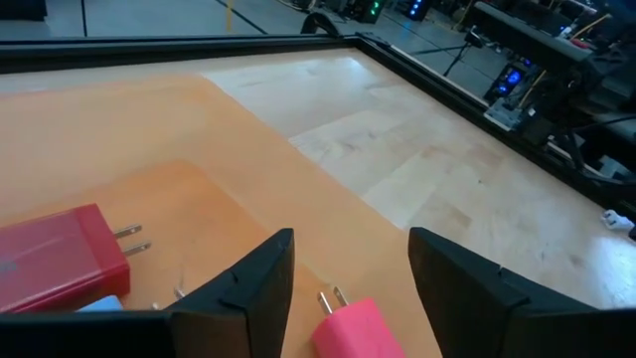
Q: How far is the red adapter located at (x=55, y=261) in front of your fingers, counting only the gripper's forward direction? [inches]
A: 0.8 in.
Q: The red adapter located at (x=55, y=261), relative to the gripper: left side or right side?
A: Left.
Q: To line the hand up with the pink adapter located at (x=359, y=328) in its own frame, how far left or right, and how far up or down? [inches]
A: Right by 0.4 in; down by 2.7 in.
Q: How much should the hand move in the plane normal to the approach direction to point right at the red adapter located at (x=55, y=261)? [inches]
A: Left by 4.9 in; down by 0.9 in.
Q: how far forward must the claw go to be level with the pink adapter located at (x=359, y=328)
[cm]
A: 3.0 cm.
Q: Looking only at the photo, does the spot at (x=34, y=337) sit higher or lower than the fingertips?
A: Lower.
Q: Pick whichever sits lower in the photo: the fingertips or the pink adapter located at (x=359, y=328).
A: The pink adapter located at (x=359, y=328).
